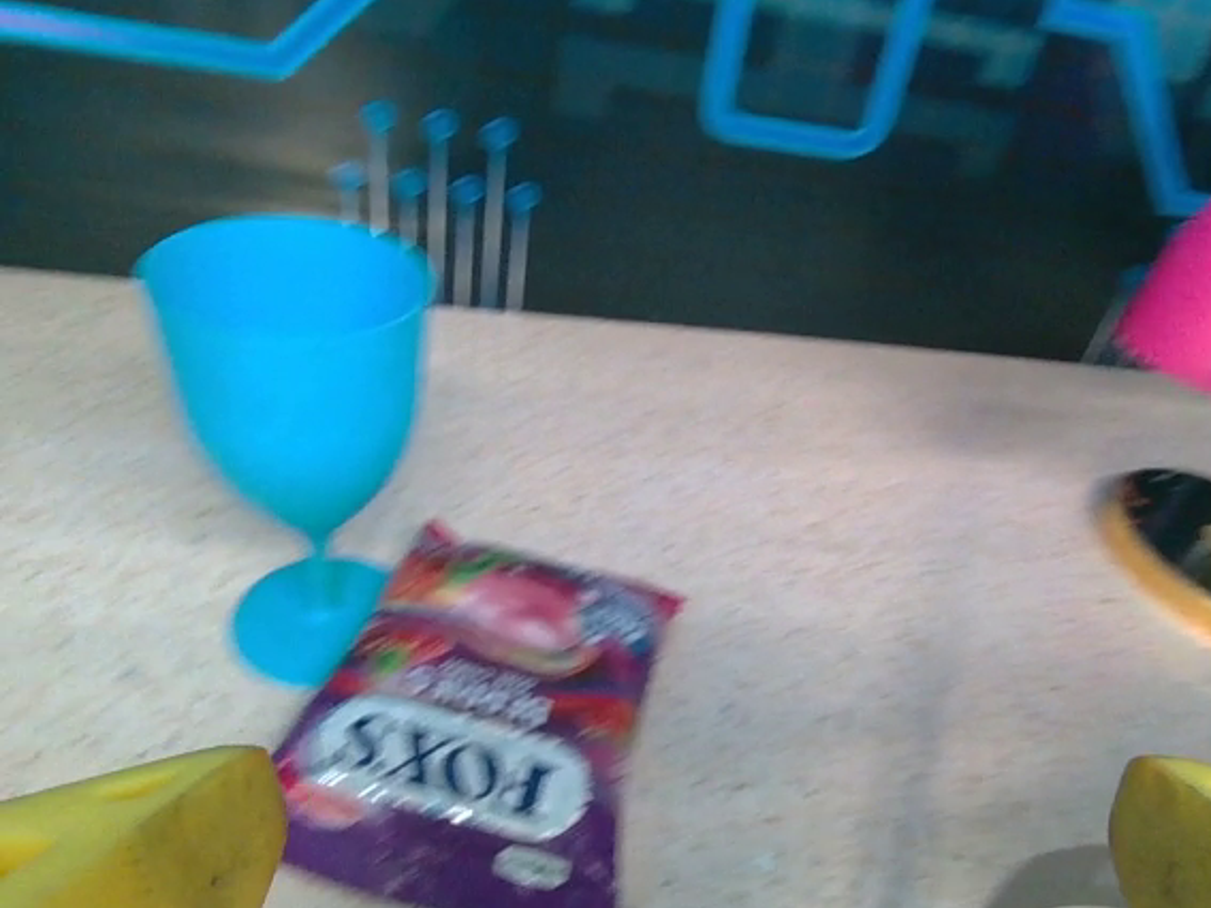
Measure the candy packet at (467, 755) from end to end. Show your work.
True span ~ 14.6 cm
Endpoints: (426, 904), (524, 554)
Span in the image = sqrt((524 - 426)**2 + (904 - 554)**2) = 363 px
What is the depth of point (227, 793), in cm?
8.4
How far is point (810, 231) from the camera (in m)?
0.615
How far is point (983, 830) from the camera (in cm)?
34.7
